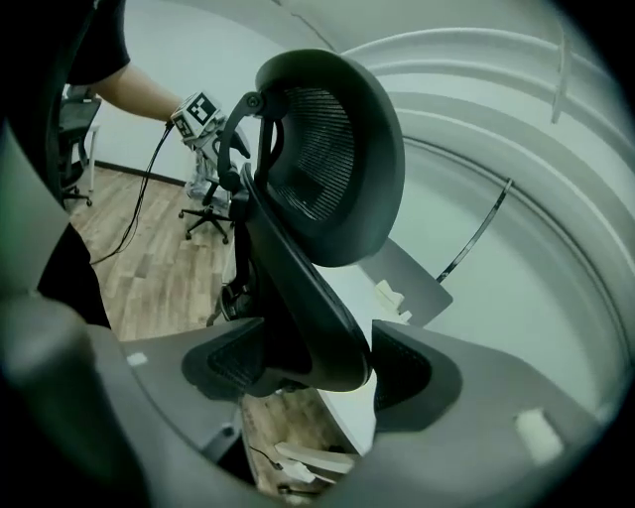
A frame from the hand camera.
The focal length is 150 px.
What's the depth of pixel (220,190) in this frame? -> 123.3cm
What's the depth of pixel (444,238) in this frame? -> 75.7cm
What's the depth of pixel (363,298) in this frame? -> 61.9cm
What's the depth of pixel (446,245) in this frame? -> 74.5cm
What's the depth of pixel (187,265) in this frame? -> 98.5cm
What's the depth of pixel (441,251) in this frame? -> 76.7cm
